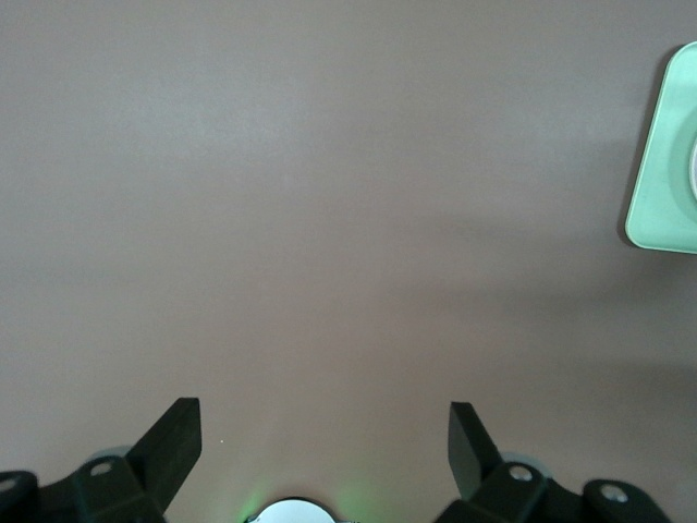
The tray @ (664, 162) — depth? Answer in a sentence. -> By my estimate, the tray @ (664, 162) is 0.565m from the camera.
Tell me the distance between the camera and pixel (627, 204). Answer in a sentence. -> From the lens, pixel (627, 204) is about 0.580m away.
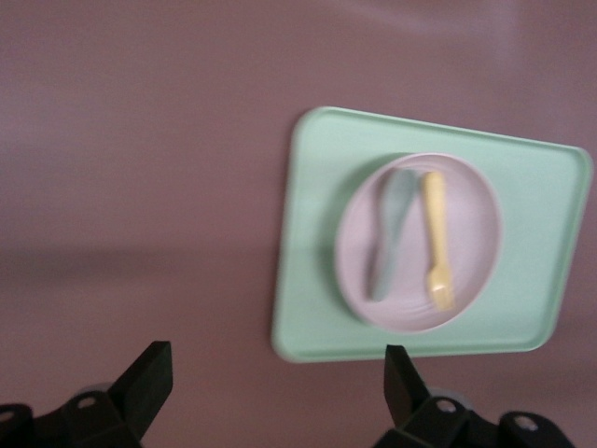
The plate @ (470, 233) — depth? Answer in a sentence. -> By my estimate, the plate @ (470, 233) is 0.411m from the camera.
Tell me the distance between the camera and pixel (45, 381). Answer in a sentence. -> From the lens, pixel (45, 381) is about 0.329m away.
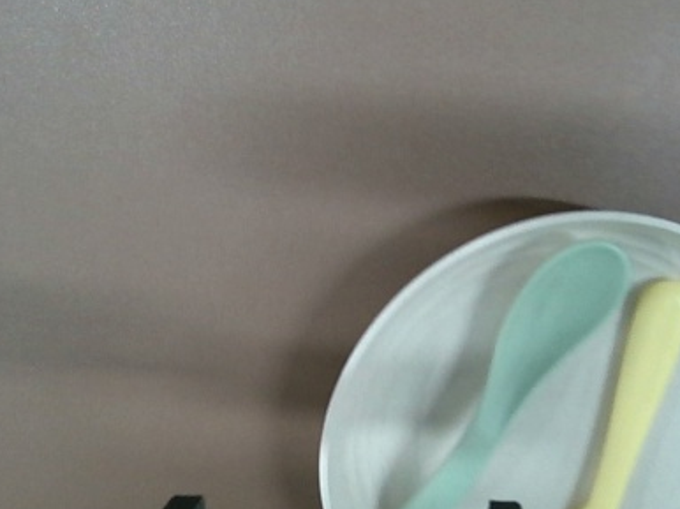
The fork @ (633, 402) — depth? Answer in a sentence. -> By my estimate, the fork @ (633, 402) is 0.271m from the camera.
Tell me the distance between the camera and pixel (561, 474). Answer in a sentence. -> From the lens, pixel (561, 474) is about 0.286m away.
